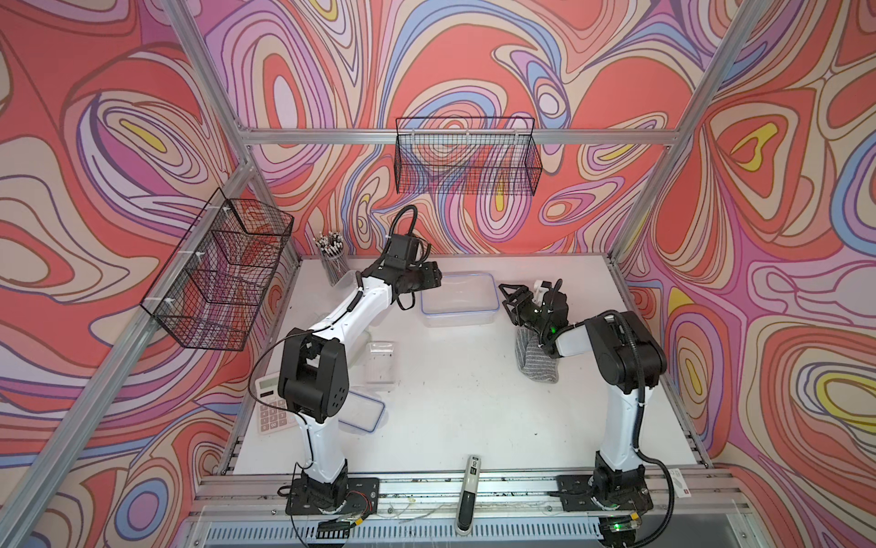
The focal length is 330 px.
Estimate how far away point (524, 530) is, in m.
0.710
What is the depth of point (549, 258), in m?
1.246
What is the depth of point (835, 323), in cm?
55.8
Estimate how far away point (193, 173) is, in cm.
75.8
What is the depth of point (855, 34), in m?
0.531
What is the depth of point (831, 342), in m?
0.562
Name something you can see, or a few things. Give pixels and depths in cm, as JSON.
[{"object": "small clear box blue lid", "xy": [378, 370], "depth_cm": 94.9}, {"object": "small blue rimmed lid", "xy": [361, 412], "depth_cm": 87.2}, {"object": "mesh pen cup", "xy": [330, 245], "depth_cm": 100.7}, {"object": "aluminium frame rail", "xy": [248, 136], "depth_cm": 89.3}]
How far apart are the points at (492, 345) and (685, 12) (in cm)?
89.6
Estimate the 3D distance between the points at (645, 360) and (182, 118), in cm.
104.7
